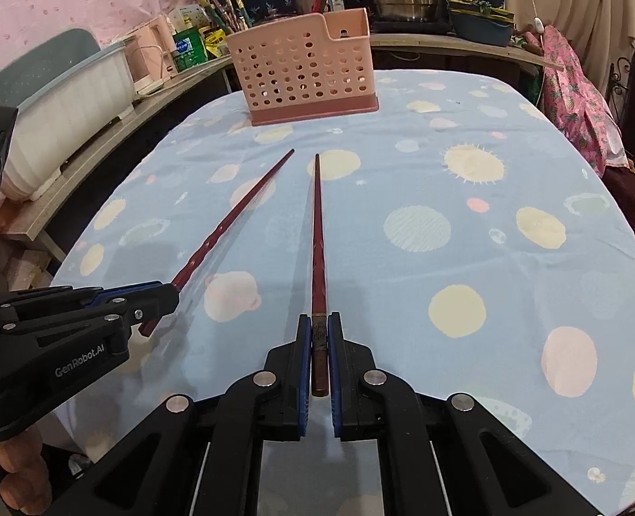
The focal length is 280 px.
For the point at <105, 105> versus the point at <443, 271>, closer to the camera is the point at <443, 271>.
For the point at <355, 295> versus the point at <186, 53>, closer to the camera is the point at <355, 295>.
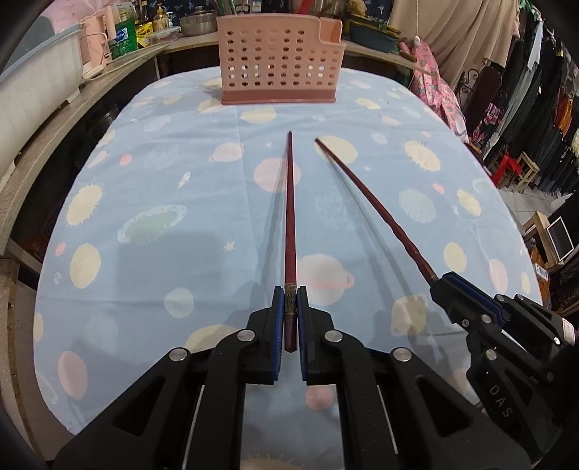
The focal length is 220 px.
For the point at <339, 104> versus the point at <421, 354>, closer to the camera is the point at <421, 354>.
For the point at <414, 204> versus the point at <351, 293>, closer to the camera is the point at <351, 293>.
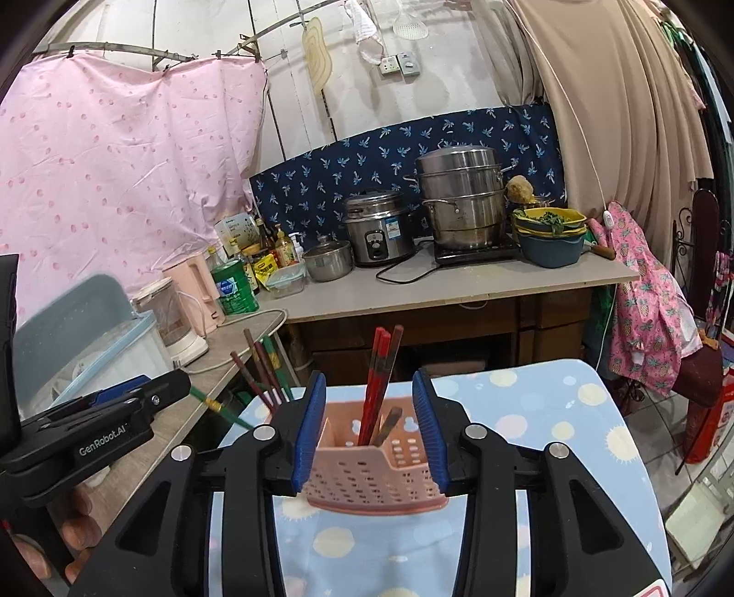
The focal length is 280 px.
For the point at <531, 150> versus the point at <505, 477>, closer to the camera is the point at <505, 477>.
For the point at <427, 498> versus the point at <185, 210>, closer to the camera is the point at <427, 498>.
